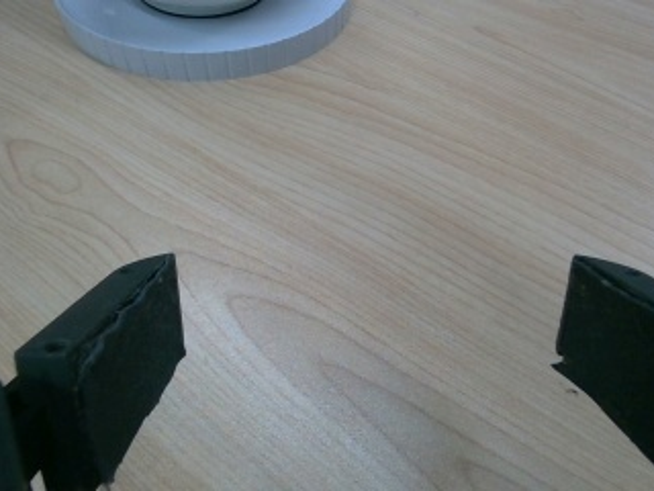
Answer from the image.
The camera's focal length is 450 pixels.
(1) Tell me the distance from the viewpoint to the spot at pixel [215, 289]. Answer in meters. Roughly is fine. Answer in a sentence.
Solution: Relative to the camera, the spot at pixel [215, 289] sits at a depth of 0.15 meters.
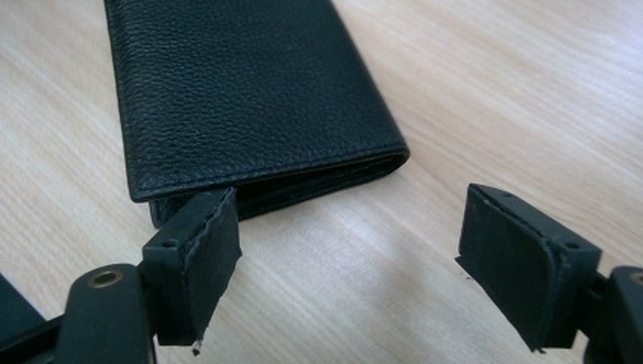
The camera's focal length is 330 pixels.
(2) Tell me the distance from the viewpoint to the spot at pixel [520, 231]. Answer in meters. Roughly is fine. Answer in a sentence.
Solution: Relative to the camera, the spot at pixel [520, 231] sits at a depth of 0.07 meters.
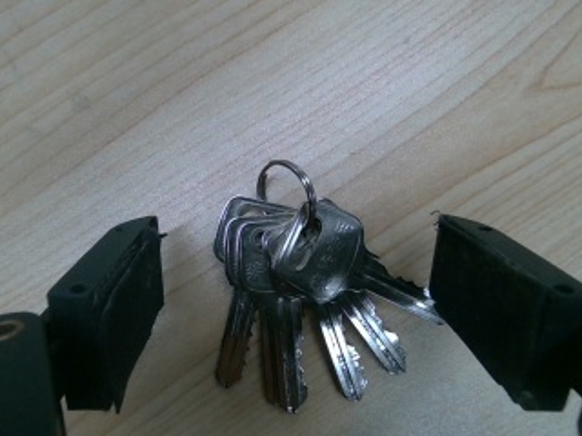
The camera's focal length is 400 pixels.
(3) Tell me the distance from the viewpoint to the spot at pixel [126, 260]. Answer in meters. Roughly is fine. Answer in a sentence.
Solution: Relative to the camera, the spot at pixel [126, 260] sits at a depth of 0.07 meters.
